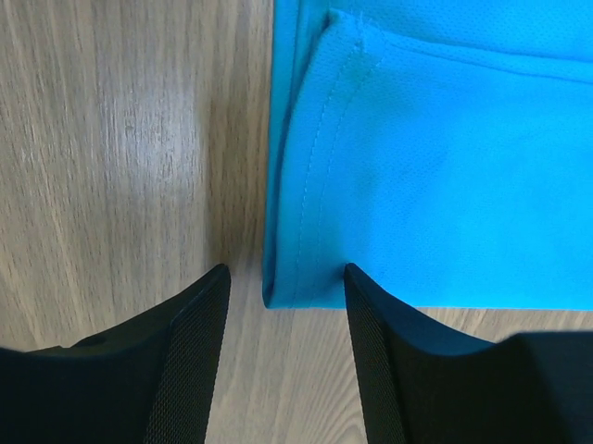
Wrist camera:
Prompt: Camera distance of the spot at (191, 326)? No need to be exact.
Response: 4in

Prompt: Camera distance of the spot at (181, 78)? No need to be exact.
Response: 5in

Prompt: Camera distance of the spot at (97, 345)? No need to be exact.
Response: 3in

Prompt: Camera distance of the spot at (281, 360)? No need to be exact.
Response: 7in

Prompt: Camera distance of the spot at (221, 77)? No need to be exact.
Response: 5in

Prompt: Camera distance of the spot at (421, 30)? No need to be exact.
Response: 5in

